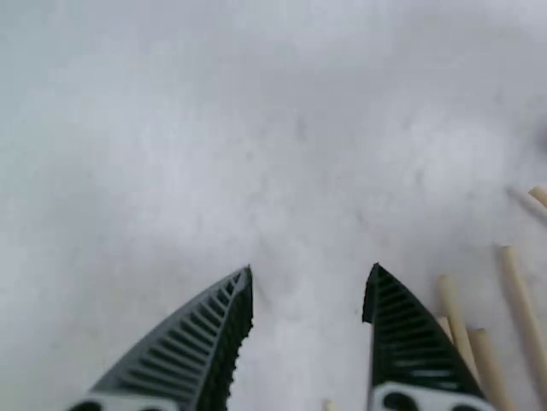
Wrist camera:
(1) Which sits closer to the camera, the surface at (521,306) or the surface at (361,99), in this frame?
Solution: The surface at (521,306)
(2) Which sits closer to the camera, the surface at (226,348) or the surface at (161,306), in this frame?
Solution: The surface at (226,348)
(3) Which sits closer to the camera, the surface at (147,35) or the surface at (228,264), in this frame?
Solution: The surface at (228,264)
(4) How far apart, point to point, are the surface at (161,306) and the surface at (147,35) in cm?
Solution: 16.8 cm
